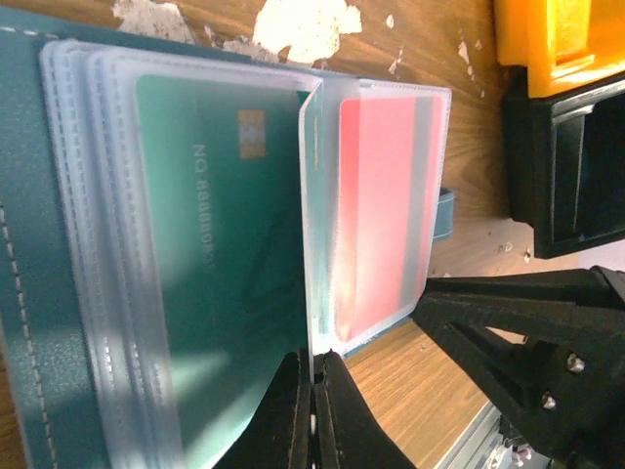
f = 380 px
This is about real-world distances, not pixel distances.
Prompt: How far is the point at x=526, y=203 located from the point at x=348, y=60? Tell me briefly.
Response: Roughly 19.4 cm.

Prompt: How far is the point at x=256, y=82 located from the point at x=440, y=404? Tell me briefly.
Response: Roughly 23.7 cm.

Prompt: How far is the point at x=40, y=292 located from the point at x=240, y=106? Tell me briefly.
Response: Roughly 5.3 cm.

Prompt: Which one is deeper in the image, the point at x=256, y=82 or the point at x=440, y=404? Tell me briefly.
Response: The point at x=440, y=404, it's more distant.

Prompt: Give me the depth of the point at x=240, y=106. Tell me briefly.
Response: 8.3 cm, roughly.

